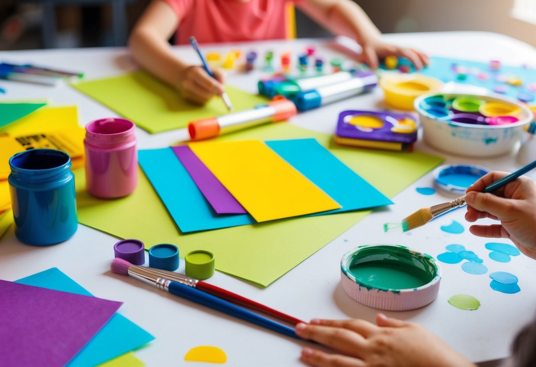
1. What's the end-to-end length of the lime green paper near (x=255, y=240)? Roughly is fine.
38 centimetres
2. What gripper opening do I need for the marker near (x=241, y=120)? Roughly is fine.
2 centimetres
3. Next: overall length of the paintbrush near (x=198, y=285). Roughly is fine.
18 centimetres
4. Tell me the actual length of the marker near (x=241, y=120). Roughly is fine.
14 centimetres
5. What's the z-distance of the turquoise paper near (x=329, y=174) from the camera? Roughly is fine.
100 centimetres
